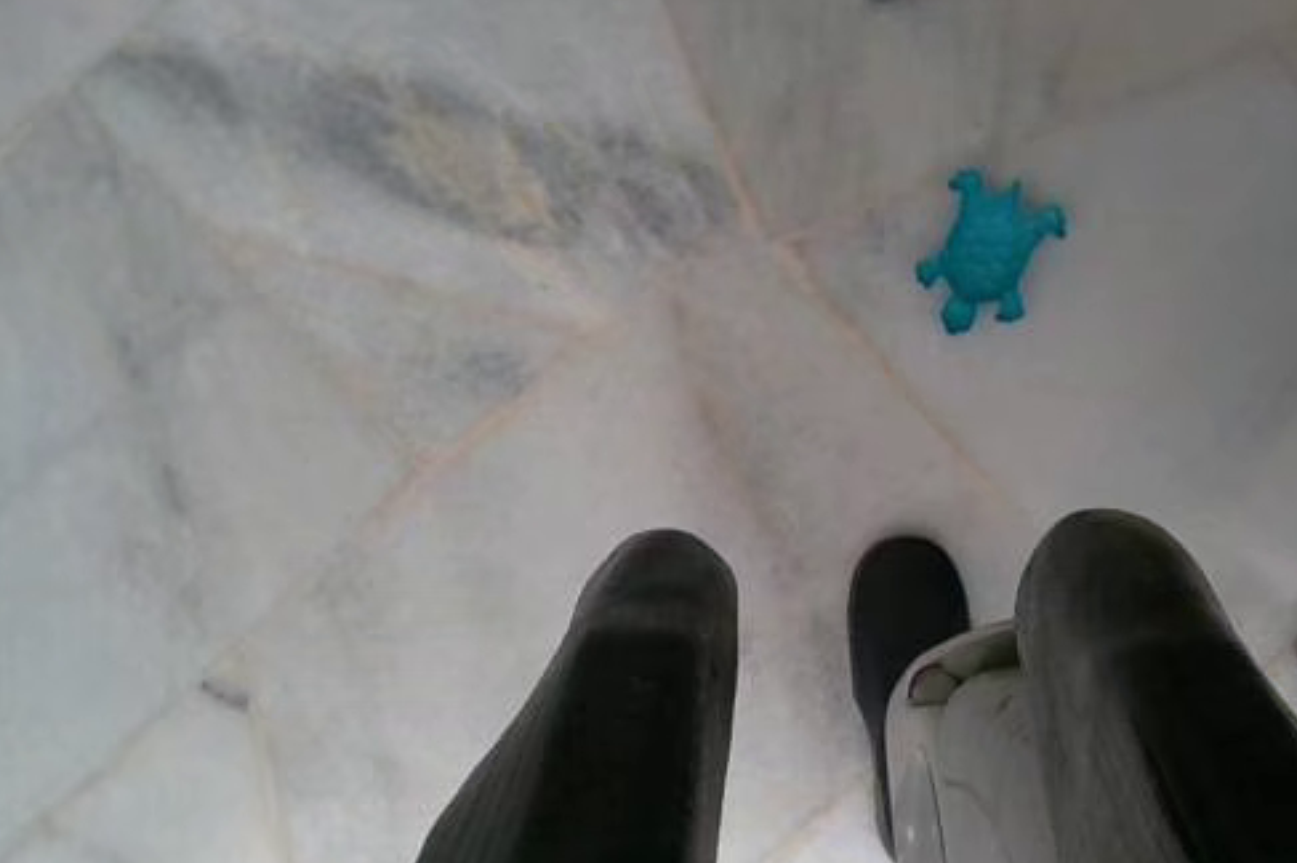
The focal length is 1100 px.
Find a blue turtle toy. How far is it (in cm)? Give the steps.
Pixel: (984, 246)
Edges: (943, 328), (1020, 184)
Size in the image = sqrt((1020 - 943)^2 + (328 - 184)^2) = 163 px
Physical size: about 9.1 cm
Depth = focal length * physical size / size in the image = 1100 * 9.1 / 163 = 61.4 cm
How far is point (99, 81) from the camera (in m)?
0.655
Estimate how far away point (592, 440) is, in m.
0.638
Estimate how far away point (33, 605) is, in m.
0.661
